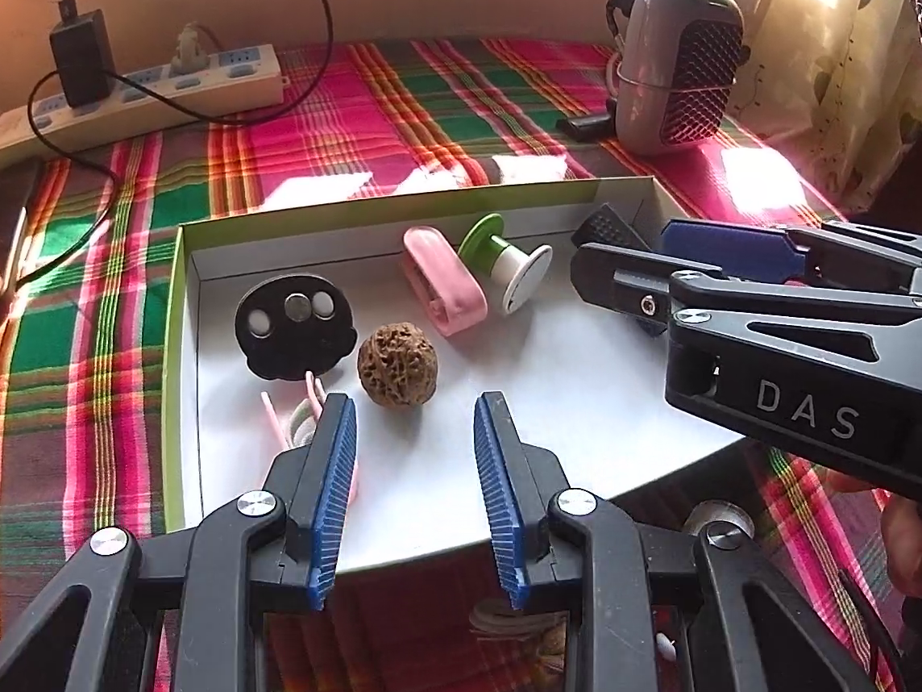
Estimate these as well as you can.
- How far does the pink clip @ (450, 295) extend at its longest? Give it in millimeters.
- 49 millimeters
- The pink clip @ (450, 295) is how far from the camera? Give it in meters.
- 0.196 meters
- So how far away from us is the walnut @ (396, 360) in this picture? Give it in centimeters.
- 16.8 centimeters
